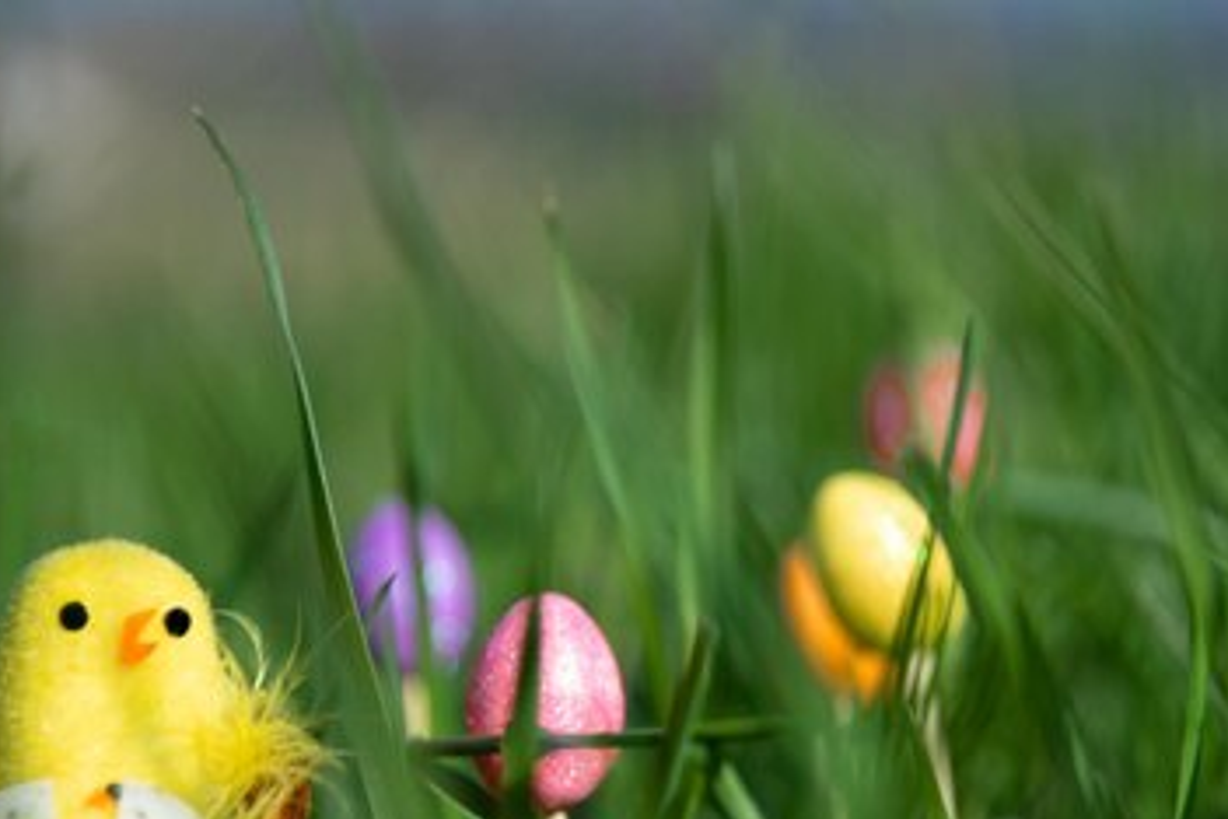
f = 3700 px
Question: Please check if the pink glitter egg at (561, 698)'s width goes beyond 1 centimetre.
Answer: Yep.

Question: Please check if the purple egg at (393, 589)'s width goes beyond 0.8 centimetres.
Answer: Yep.

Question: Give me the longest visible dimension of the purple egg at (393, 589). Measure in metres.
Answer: 0.028 metres.

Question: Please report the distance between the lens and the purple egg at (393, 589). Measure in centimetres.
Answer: 59.2 centimetres.

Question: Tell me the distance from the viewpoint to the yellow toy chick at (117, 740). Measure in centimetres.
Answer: 43.2 centimetres.

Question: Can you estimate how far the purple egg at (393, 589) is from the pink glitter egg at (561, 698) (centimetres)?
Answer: 11.1 centimetres.

